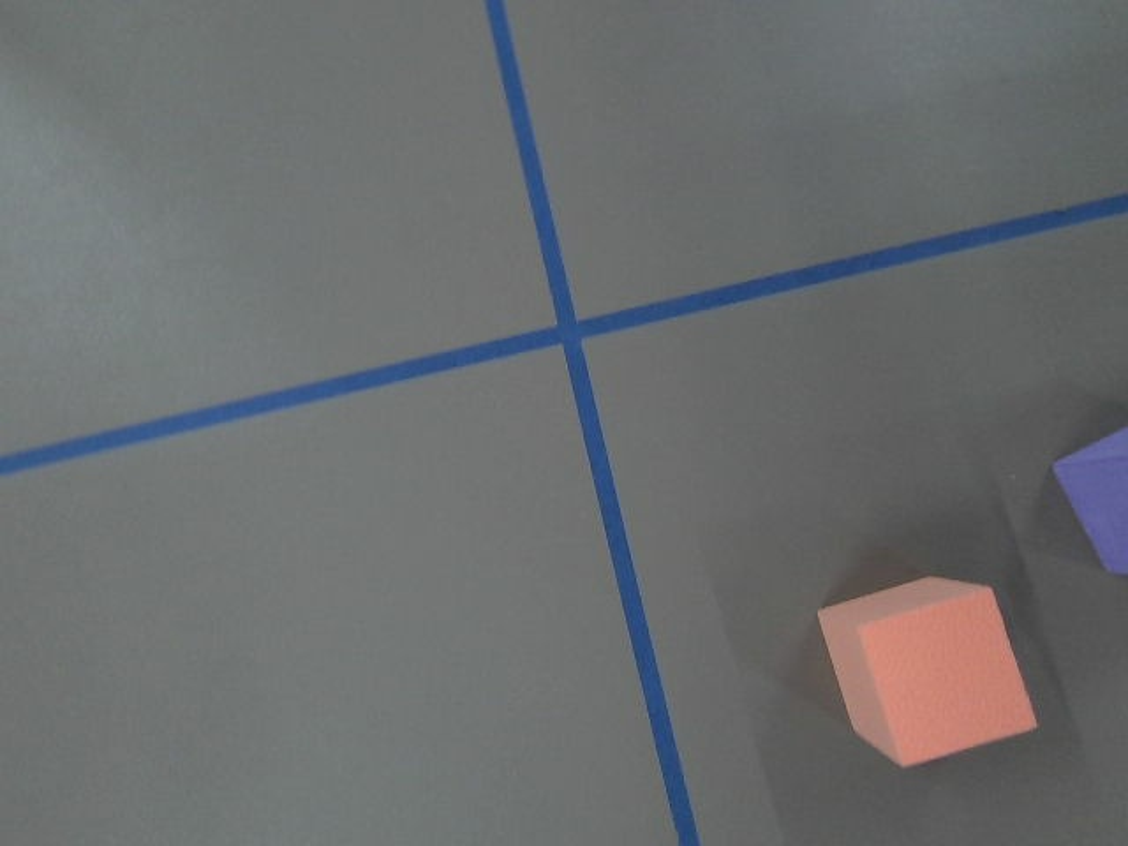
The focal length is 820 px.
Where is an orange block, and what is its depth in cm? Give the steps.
Pixel: (922, 656)
Edge pixels: (843, 694), (1008, 644)
Size in pixels = √((1008 - 843)² + (694 - 644)²) = 172 px
Physical size ≈ 7.8 cm
Depth = focal length · physical size / size in pixels = 820 · 7.8 / 172 = 37.2 cm
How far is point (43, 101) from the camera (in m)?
0.449
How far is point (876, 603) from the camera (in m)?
0.383
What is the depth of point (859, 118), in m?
0.438
